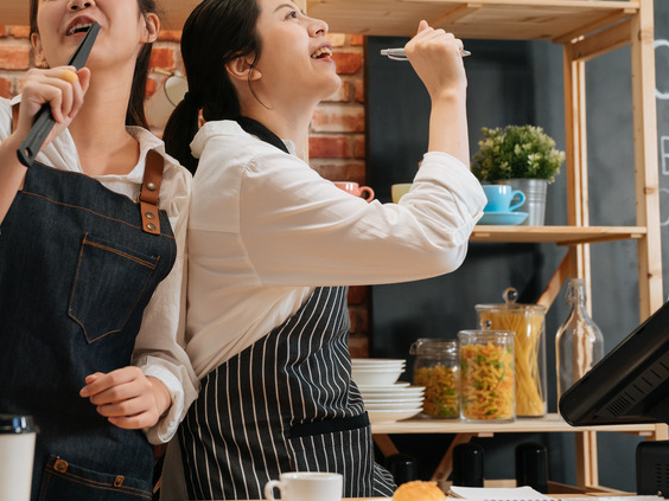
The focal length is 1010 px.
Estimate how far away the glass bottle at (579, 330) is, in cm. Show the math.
Endpoints: (577, 277), (577, 380)
Real size ≈ 24.2 cm
Apparent size = 380 - 277 = 103 px
Distance from the camera = focal length * real size / apparent size = 1010 * 24.2 / 103 = 237.3 cm
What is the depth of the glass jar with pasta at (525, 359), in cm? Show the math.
Endpoints: (495, 303), (542, 416)
Real size ≈ 28.1 cm
Apparent size = sqrt((542 - 495)^2 + (416 - 303)^2) = 122 px
Distance from the camera = focal length * real size / apparent size = 1010 * 28.1 / 122 = 232.6 cm
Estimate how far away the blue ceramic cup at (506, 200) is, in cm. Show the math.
Endpoints: (486, 198), (525, 198)
Real size ≈ 8.8 cm
Apparent size = 525 - 486 = 39 px
Distance from the camera = focal length * real size / apparent size = 1010 * 8.8 / 39 = 227.9 cm
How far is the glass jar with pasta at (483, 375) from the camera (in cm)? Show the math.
Endpoints: (485, 329), (488, 421)
Real size ≈ 20.3 cm
Apparent size = sqrt((488 - 485)^2 + (421 - 329)^2) = 92 px
Distance from the camera = focal length * real size / apparent size = 1010 * 20.3 / 92 = 222.9 cm
